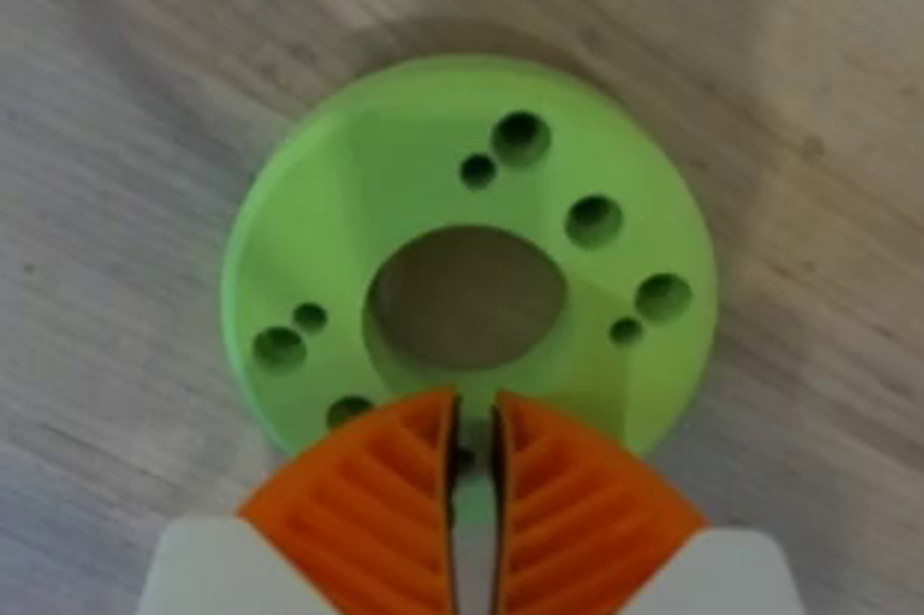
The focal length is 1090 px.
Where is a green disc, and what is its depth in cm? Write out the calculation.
Position in the image: (470, 141)
Opposite edges: (227, 254), (711, 254)
Apparent size = 711 - 227 = 484 px
True size ≈ 9.0 cm
Distance = focal length × true size / apparent size = 1090 × 9.0 / 484 = 20.3 cm
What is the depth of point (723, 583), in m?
0.129
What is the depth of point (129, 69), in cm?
19.1
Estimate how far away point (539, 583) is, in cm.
13.2
